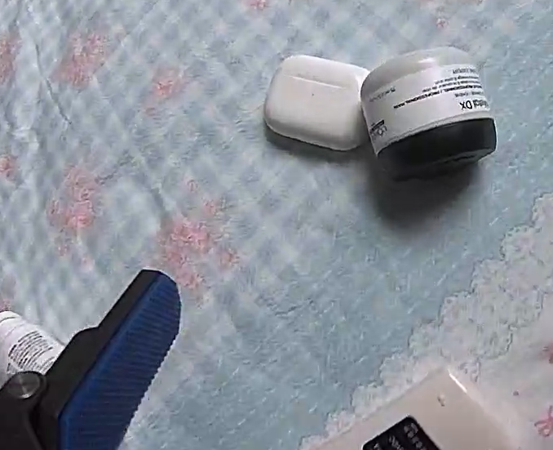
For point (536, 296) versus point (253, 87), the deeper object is point (253, 87).
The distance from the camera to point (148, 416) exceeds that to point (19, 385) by 0.198 m.
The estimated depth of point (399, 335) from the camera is 0.233 m.
